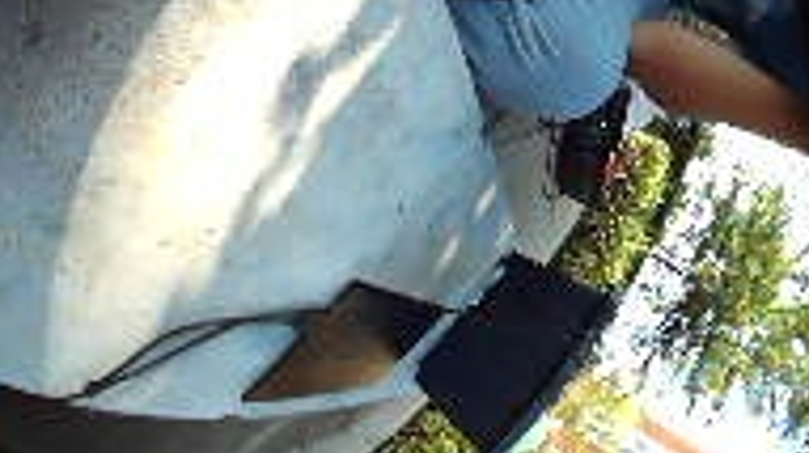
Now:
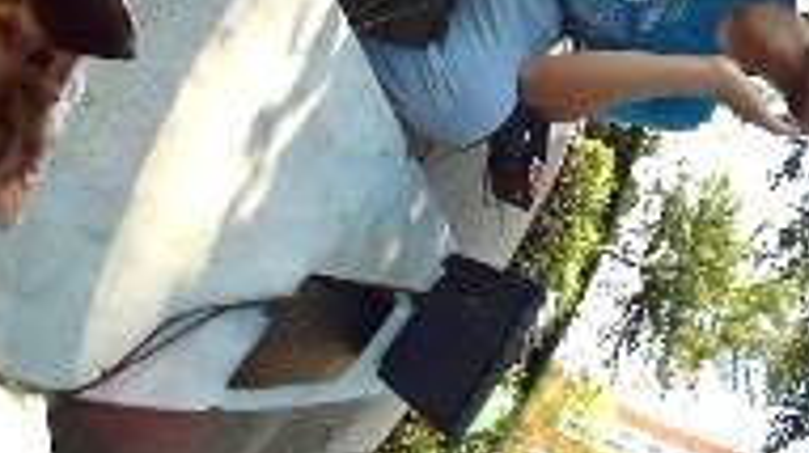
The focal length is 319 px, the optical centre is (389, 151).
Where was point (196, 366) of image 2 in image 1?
[207, 378]
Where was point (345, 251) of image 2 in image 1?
[396, 254]
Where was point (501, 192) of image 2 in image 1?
[567, 185]
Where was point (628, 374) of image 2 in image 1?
[656, 383]
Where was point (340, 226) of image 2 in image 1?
[395, 222]
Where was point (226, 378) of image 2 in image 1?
[243, 390]
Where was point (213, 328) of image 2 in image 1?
[227, 341]
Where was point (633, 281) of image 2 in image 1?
[675, 288]
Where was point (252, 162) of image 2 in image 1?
[282, 134]
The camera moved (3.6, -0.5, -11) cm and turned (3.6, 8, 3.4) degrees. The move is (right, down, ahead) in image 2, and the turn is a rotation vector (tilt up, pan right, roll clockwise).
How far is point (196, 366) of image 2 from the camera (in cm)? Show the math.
Same point in image 1: (207, 378)
Lens distortion: too large to triangulate
Depth by eye ≈ 35.4 cm
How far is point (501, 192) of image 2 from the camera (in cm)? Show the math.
Same point in image 1: (567, 185)
Lens distortion: too large to triangulate
Depth by eye ≈ 111.3 cm
